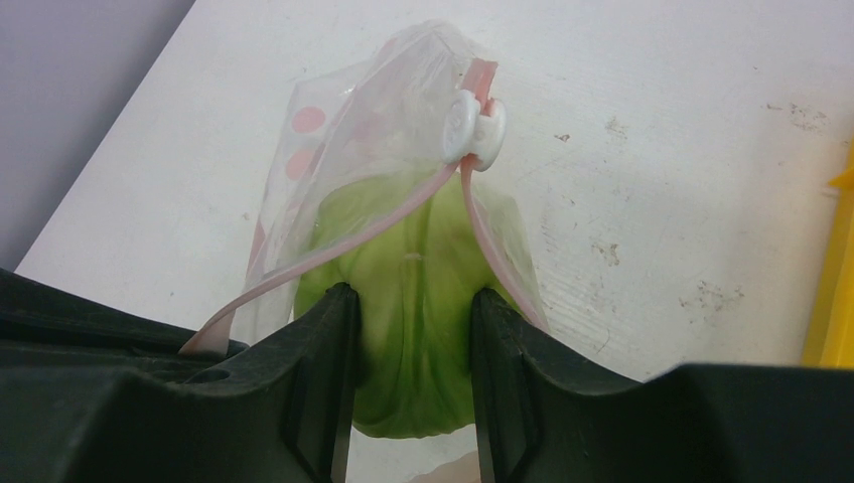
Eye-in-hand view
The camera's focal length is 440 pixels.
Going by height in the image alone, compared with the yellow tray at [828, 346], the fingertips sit higher.
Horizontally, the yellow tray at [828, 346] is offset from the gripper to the right.
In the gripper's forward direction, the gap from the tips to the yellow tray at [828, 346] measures 0.015 metres.
